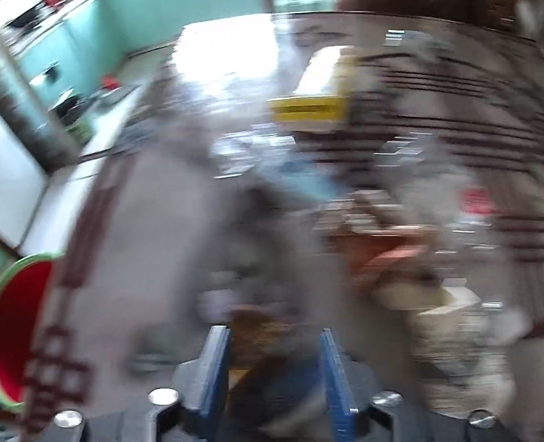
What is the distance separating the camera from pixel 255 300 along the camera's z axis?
0.241 meters

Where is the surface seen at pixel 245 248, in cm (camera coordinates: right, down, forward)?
(-2.2, 2.3, 26.9)

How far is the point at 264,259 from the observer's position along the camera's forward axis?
0.261 metres

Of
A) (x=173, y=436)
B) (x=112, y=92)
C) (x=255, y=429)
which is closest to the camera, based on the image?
(x=173, y=436)

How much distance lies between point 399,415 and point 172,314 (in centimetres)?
21.3

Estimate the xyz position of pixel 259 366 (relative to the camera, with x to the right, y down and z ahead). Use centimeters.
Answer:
(-0.9, 10.1, 21.1)

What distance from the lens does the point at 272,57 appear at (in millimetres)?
462

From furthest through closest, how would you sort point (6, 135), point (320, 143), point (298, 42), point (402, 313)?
point (6, 135) > point (298, 42) > point (320, 143) > point (402, 313)

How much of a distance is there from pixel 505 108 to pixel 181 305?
467mm

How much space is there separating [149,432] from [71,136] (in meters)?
2.012

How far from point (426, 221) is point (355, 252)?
57 mm

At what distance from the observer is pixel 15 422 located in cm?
19.4

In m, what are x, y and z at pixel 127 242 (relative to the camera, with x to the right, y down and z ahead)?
(-0.140, 0.019, 0.292)

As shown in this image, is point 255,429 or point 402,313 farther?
point 402,313

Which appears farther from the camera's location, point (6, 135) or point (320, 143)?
point (6, 135)

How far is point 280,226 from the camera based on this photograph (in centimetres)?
27.7

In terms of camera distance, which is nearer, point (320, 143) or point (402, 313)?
point (402, 313)

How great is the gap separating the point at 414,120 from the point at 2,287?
2.108 feet

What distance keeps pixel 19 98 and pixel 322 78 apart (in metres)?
1.784

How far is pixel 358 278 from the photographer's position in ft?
0.733

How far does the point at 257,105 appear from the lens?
1.265ft

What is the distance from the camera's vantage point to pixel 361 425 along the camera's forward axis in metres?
0.066

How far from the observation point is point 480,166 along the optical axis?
0.947 ft
